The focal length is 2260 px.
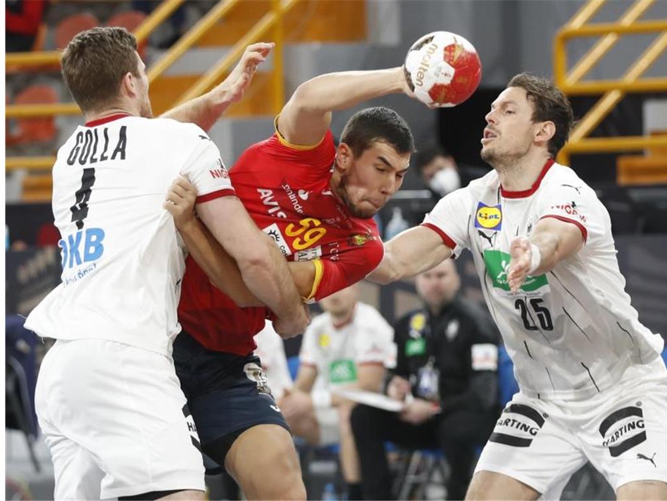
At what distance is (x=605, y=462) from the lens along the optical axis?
9.90 meters

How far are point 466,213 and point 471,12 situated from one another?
14.3 meters

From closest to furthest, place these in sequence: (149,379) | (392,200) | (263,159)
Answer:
(149,379) < (263,159) < (392,200)

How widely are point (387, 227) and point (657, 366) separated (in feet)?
23.9

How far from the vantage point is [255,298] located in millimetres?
9110

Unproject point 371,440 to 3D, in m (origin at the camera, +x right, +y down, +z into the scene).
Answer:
(0.28, 1.40, 16.64)

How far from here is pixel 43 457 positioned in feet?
61.2

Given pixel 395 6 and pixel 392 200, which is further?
pixel 395 6

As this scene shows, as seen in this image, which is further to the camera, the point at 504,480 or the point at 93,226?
the point at 504,480

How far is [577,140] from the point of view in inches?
715

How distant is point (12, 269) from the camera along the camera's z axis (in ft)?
58.6

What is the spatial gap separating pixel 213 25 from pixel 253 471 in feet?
41.0

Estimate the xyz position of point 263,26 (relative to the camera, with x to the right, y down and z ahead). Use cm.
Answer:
(-64, -206, 2078)

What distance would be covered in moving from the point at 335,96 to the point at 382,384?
29.2 feet

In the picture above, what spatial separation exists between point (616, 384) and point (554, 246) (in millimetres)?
1490

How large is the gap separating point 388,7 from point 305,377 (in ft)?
23.4

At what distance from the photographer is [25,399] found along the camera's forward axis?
17.5 meters

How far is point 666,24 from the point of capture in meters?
18.5

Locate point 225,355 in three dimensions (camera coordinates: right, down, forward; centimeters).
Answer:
(-46, 45, 961)

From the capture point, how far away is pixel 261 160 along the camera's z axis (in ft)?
31.7

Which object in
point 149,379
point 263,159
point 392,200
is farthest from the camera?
point 392,200

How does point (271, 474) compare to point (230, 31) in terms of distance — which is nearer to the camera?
point (271, 474)

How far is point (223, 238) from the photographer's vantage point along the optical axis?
27.9ft
